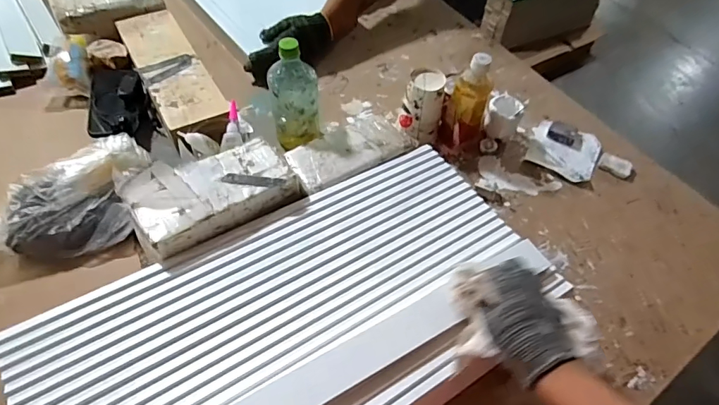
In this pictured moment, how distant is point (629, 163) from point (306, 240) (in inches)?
24.32

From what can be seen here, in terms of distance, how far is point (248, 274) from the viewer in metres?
0.640

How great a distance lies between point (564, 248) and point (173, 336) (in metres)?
0.609

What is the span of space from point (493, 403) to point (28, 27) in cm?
111.9

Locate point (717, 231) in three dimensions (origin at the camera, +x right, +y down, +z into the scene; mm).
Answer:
(621, 50, 774)

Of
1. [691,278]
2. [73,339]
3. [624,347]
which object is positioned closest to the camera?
[73,339]

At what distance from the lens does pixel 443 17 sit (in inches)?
43.91

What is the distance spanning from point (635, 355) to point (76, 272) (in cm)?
80.8

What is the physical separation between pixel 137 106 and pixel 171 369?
491 mm

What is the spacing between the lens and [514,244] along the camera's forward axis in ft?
2.172

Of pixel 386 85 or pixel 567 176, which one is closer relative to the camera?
pixel 567 176

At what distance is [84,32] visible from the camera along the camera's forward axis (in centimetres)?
90.1

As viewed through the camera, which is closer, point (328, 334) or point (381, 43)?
point (328, 334)

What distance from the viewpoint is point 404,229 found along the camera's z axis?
27.69 inches

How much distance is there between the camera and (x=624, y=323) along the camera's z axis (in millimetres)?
668

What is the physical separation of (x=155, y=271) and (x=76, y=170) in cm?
22.3

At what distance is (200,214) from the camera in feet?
2.002

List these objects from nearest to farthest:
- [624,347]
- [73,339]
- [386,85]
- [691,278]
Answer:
[73,339], [624,347], [691,278], [386,85]

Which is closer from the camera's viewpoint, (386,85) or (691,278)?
(691,278)

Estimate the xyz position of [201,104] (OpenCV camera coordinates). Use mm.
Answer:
(-274, -171, 776)

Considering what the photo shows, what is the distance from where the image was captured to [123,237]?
2.172 feet

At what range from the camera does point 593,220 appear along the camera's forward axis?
771 mm

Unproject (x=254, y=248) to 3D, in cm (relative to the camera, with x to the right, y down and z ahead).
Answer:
(-15.3, 6.7, 65.1)
